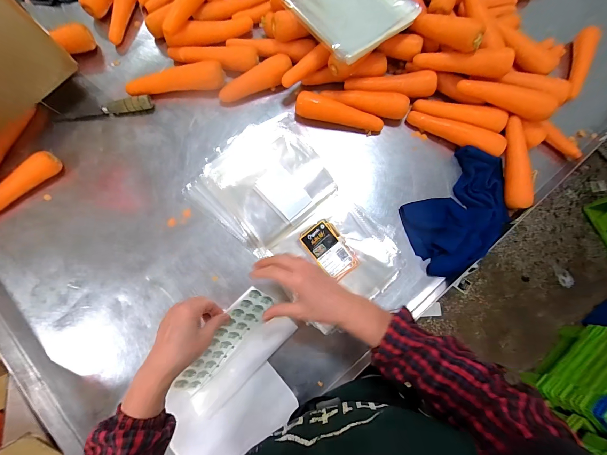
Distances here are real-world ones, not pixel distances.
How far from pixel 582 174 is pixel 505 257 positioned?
1.001 metres

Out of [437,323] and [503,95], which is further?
[437,323]

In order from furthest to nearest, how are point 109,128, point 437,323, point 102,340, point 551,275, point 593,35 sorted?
point 551,275
point 437,323
point 593,35
point 109,128
point 102,340

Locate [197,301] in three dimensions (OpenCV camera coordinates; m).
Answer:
(-0.155, 0.109, 0.406)

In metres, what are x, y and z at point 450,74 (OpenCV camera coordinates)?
(0.332, -0.346, 0.626)

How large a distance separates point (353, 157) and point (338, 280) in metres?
0.257

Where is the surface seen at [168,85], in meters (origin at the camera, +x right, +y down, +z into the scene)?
(-0.280, -0.296, 0.577)

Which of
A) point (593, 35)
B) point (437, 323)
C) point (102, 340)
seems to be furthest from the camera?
point (437, 323)

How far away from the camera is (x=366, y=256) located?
0.529m

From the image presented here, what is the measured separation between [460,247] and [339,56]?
1.414ft

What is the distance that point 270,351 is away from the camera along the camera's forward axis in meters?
0.498

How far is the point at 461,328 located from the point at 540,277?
779 mm

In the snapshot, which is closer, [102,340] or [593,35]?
[102,340]

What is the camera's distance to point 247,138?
581 mm

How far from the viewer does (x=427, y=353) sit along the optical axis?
0.333m

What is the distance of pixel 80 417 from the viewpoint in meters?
0.479

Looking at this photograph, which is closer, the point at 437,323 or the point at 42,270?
the point at 42,270

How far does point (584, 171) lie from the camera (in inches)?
76.33

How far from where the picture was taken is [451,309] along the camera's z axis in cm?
147.1

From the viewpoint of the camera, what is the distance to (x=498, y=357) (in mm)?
1459

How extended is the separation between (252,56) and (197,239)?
405 millimetres

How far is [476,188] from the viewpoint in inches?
22.78

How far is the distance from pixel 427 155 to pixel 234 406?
62.5 centimetres
